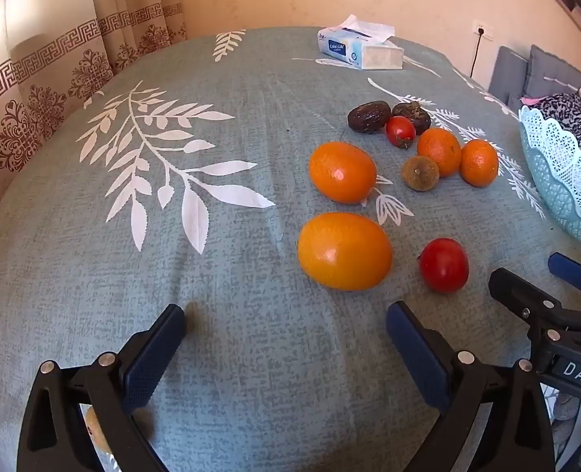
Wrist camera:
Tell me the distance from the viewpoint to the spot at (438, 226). approx. 14 cm
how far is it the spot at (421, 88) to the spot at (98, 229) approx. 41 cm
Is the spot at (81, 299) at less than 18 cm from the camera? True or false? true
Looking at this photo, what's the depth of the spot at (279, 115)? approx. 22 cm
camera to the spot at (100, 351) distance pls approx. 9 cm
